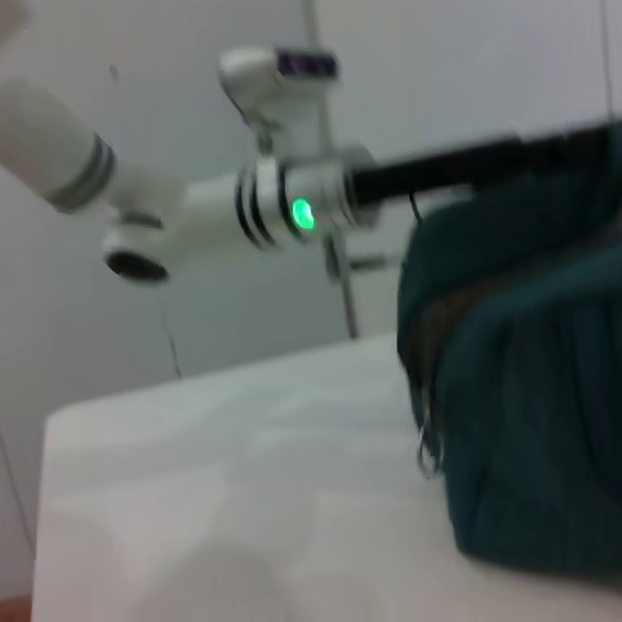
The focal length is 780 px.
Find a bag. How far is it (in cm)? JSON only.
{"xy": [570, 390], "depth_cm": 33.5}
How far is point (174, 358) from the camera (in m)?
1.575
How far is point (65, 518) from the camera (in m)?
0.559
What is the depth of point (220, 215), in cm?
55.5
